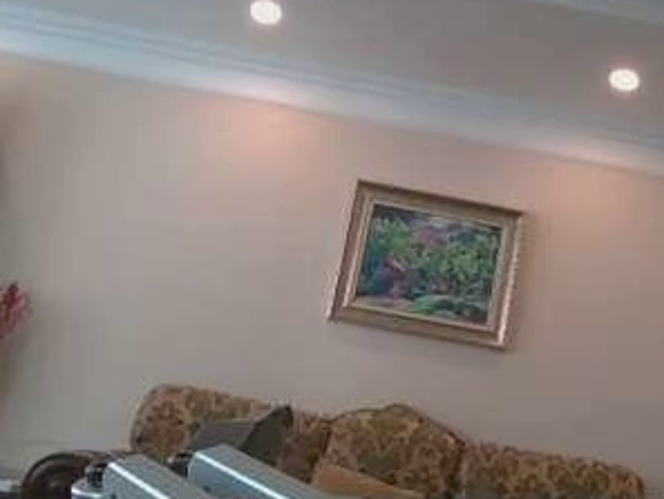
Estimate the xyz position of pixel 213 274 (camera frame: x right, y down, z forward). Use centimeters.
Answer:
(-50.1, 10.4, 393.0)

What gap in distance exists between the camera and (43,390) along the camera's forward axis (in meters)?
3.840

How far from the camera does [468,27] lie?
3405mm

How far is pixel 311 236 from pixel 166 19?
1155 millimetres

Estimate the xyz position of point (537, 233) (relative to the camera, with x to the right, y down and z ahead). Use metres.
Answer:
(0.937, -0.072, 3.895)

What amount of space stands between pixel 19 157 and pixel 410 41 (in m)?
1.826

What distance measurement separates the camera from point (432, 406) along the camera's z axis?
374.1 cm

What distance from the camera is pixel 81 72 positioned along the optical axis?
13.740ft

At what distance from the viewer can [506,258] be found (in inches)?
152.01

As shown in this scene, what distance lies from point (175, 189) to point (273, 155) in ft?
1.504

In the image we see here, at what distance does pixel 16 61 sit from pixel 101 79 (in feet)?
1.306

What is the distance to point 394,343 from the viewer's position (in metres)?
3.815

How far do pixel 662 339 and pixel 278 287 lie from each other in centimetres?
171.7

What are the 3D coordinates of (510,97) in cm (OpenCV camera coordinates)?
(83.0, -70.5, 396.3)

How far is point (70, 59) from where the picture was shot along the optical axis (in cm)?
419.9

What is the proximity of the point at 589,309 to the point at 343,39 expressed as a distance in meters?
1.604

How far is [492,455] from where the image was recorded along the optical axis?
342.2cm

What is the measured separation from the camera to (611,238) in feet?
12.694
